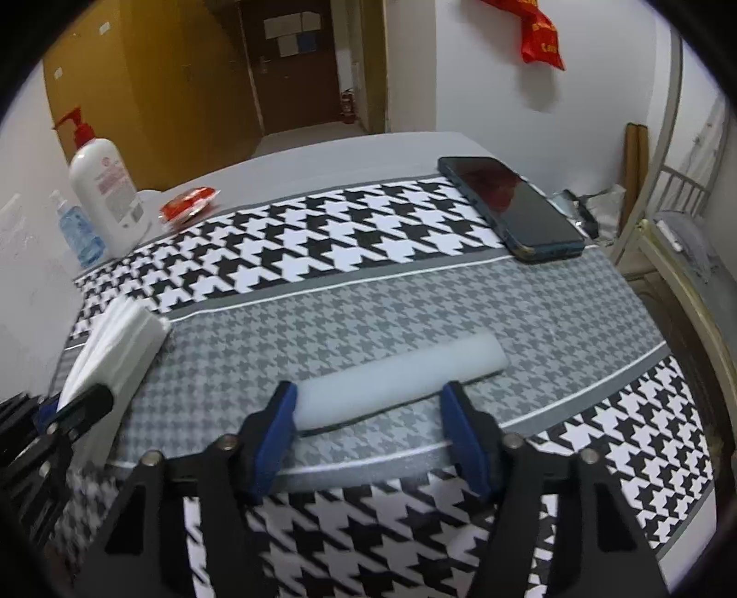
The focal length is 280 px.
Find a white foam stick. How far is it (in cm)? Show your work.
Pixel: (364, 389)
Edge pixels: (391, 356), (404, 403)
Size in pixels = √((404 - 391)² + (403 - 356)²) = 49 px
Physical size ≈ 2.2 cm
Depth = focal length · physical size / size in pixels = 280 · 2.2 / 49 = 12.6 cm
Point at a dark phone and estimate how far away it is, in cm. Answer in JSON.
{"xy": [530, 227], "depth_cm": 18.4}
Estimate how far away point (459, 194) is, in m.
0.23
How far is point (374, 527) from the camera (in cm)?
9.2
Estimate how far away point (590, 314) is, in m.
0.14
